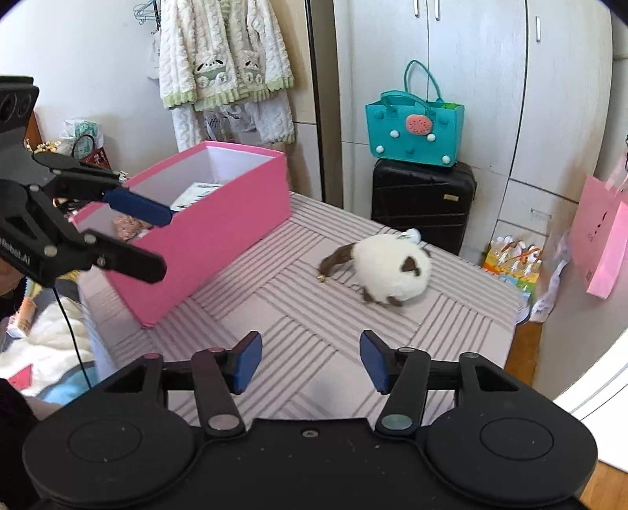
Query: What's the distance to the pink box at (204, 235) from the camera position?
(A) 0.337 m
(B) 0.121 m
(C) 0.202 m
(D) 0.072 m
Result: A
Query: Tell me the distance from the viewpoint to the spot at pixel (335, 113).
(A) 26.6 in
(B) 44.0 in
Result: B
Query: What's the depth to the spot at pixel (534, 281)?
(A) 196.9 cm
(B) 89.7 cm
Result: B
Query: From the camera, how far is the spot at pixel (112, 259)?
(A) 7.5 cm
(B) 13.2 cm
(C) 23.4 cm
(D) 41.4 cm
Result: B
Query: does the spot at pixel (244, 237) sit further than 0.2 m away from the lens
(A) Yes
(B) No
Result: A
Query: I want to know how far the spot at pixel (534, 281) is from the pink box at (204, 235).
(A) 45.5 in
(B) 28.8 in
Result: A
